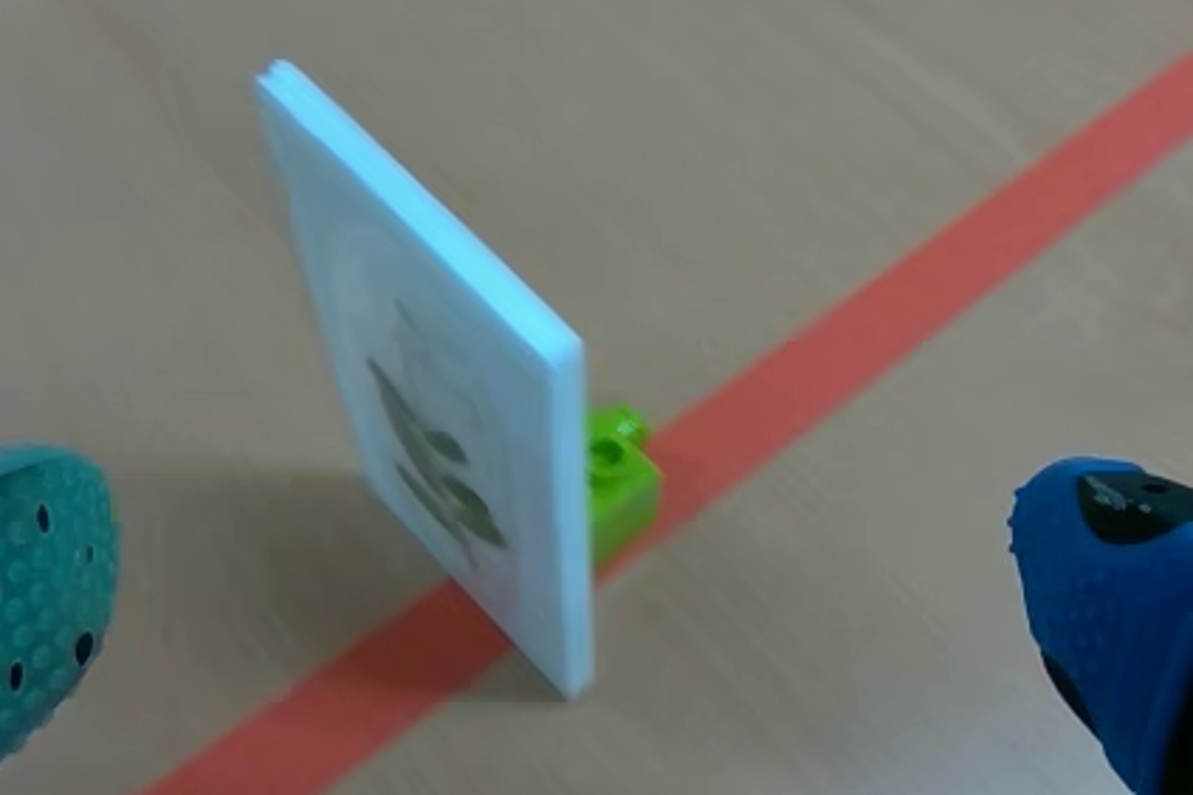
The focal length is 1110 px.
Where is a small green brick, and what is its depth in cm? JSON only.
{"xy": [624, 477], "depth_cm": 21.0}
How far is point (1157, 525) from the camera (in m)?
0.09
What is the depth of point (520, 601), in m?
0.19
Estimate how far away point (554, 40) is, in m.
0.31
